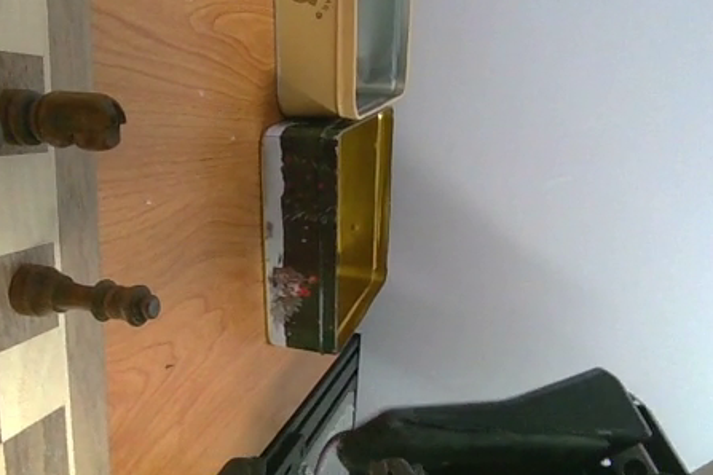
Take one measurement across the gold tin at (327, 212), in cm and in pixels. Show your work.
Real size ≈ 17.0 cm
Endpoints: (327, 120), (327, 353)
Apparent size = 353 - 120 = 233 px
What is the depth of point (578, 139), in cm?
62.3
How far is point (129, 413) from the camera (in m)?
0.316
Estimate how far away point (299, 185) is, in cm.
42.7
